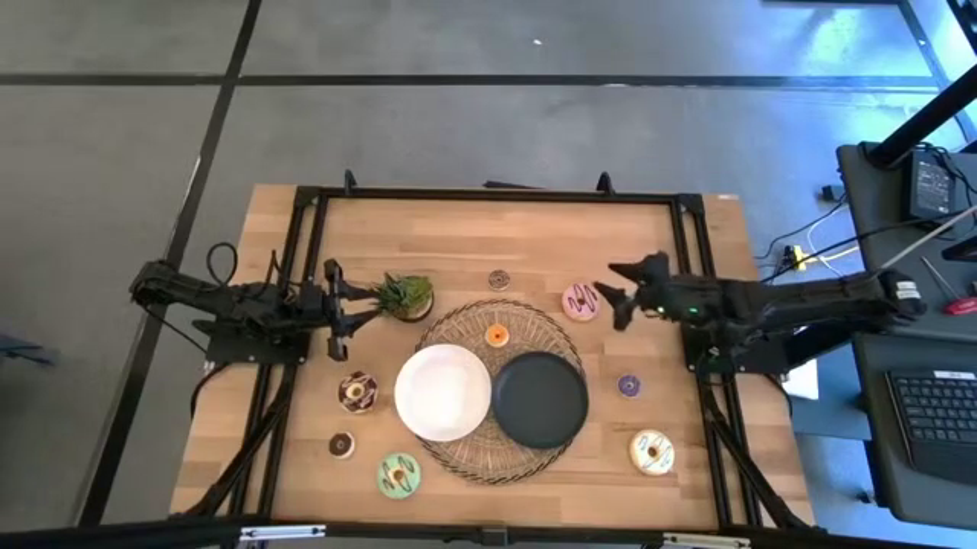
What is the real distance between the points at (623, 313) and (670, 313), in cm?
8.6
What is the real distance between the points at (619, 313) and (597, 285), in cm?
9.8
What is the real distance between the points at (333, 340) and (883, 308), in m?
0.886
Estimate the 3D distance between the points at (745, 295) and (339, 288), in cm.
68.8
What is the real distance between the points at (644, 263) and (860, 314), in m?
0.358
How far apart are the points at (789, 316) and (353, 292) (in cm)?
78.1
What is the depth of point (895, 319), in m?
0.766
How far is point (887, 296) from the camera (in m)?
0.779
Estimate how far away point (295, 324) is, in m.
0.853
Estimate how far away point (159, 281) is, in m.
0.886
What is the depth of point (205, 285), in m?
0.885
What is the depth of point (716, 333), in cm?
92.4
